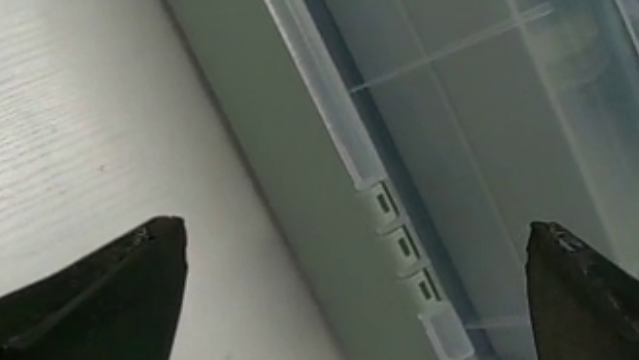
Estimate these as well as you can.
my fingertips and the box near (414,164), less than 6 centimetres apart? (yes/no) No
